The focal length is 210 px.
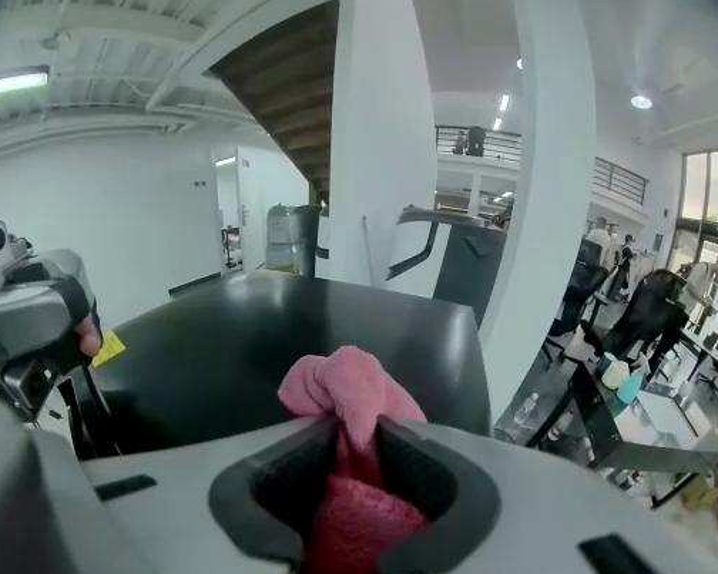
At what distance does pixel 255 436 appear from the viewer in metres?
0.068

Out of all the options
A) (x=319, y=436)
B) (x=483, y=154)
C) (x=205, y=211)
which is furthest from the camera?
(x=483, y=154)

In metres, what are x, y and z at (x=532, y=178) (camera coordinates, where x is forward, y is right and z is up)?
(0.565, 0.557, 0.367)

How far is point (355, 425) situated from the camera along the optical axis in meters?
0.088

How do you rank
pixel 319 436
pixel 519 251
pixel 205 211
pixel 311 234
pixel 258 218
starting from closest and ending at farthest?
pixel 319 436 → pixel 519 251 → pixel 311 234 → pixel 205 211 → pixel 258 218

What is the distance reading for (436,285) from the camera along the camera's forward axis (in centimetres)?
126.8

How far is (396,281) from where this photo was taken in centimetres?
142.4

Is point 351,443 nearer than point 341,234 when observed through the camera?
Yes

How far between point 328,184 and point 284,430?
331.1 cm

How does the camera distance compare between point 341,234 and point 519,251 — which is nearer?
point 519,251

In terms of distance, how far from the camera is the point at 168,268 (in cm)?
250.4

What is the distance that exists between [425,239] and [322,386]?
49.56 inches

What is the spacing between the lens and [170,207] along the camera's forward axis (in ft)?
7.716

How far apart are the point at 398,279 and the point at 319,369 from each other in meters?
1.341

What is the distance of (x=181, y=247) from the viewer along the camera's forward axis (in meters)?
2.632

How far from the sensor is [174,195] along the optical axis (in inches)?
93.11

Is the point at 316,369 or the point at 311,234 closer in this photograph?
the point at 316,369

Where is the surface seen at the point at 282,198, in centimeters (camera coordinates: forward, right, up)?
(400.7, -147.4, 175.0)

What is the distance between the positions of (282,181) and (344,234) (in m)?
3.492

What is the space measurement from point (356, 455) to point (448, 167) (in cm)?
694.2

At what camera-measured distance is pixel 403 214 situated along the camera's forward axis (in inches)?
53.14

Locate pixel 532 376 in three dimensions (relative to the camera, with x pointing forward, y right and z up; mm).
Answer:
(1435, 1473, -719)

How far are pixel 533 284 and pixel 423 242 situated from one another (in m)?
0.695
